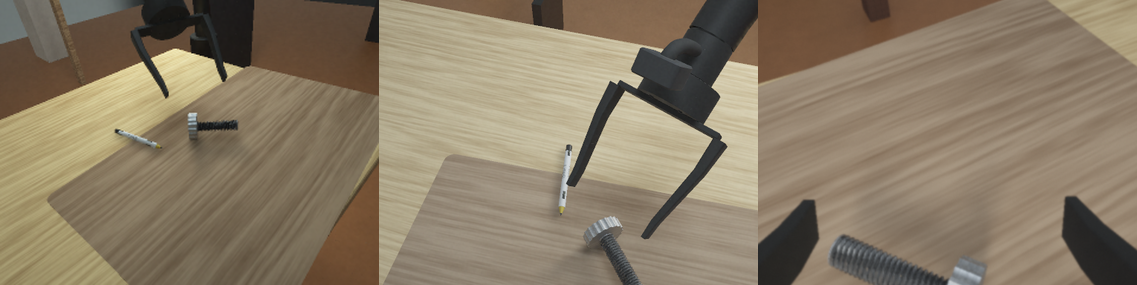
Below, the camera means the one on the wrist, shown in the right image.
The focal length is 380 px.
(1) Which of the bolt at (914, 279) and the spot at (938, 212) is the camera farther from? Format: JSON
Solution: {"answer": "spot at (938, 212)"}
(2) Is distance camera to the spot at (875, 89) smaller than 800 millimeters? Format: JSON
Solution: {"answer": true}
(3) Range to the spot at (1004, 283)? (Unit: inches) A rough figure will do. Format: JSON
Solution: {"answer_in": 9}
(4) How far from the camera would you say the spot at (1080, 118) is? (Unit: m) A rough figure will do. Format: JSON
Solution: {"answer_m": 0.31}
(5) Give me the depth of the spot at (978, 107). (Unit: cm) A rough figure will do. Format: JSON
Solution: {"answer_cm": 32}
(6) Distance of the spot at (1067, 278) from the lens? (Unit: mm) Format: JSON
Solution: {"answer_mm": 236}
